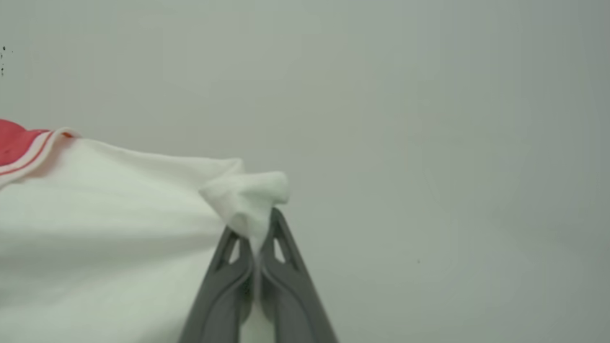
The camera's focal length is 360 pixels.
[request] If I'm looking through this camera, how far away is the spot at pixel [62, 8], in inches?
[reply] 16.9 in
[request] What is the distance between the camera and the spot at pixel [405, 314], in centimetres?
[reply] 46.0 cm
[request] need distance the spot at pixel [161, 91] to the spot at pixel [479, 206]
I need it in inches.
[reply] 17.0 in
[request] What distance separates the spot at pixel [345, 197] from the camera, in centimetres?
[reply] 45.3 cm
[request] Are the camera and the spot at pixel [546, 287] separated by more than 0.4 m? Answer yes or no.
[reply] yes
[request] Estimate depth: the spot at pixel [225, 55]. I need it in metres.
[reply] 0.458 m
